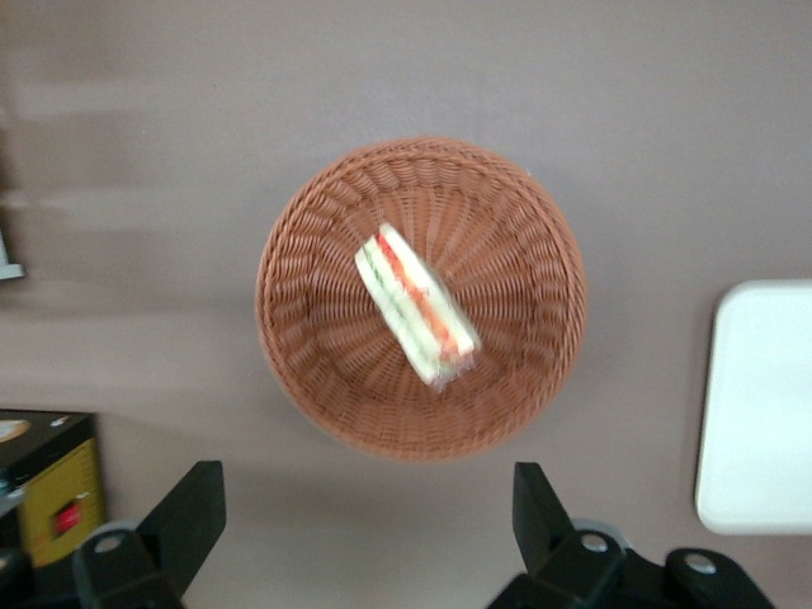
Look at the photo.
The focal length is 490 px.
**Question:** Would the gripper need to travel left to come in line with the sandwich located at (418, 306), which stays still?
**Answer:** no

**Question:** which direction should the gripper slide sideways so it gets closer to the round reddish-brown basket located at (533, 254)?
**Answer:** right

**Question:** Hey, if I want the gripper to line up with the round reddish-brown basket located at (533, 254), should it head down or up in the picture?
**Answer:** up

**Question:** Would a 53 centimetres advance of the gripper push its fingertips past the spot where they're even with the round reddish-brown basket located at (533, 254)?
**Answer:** yes

